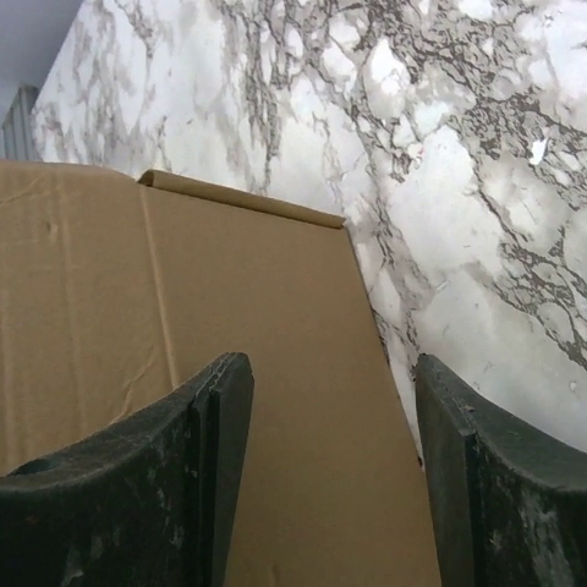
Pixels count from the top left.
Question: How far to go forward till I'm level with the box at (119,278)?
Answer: 20 mm

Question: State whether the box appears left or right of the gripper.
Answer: left

